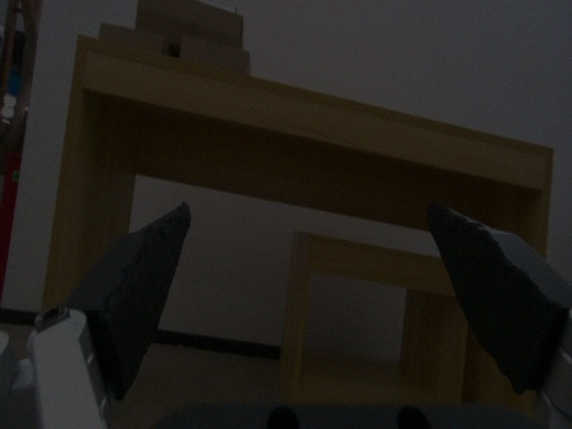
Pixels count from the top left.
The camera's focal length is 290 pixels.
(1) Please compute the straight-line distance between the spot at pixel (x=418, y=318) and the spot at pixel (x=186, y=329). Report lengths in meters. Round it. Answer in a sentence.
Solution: From the spot at pixel (x=418, y=318) to the spot at pixel (x=186, y=329) it is 1.01 meters.
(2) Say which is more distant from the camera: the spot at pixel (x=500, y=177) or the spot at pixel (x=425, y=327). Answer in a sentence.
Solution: Comparing the spot at pixel (x=500, y=177) with the spot at pixel (x=425, y=327), the object at greater depth is the spot at pixel (x=425, y=327).
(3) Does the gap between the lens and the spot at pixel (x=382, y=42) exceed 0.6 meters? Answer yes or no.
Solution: Yes.
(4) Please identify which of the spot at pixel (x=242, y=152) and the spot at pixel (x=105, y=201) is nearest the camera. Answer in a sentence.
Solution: Of the spot at pixel (x=242, y=152) and the spot at pixel (x=105, y=201), the one in front from the camera's view is the spot at pixel (x=105, y=201).
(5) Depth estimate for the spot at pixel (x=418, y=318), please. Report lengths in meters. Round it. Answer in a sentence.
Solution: From the viewpoint of this photo, the spot at pixel (x=418, y=318) is 1.18 meters away.
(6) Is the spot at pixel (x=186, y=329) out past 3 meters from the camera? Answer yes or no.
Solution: No.
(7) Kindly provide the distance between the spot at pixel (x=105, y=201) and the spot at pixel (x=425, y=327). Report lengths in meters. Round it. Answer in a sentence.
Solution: The distance of the spot at pixel (x=105, y=201) from the spot at pixel (x=425, y=327) is about 1.19 meters.
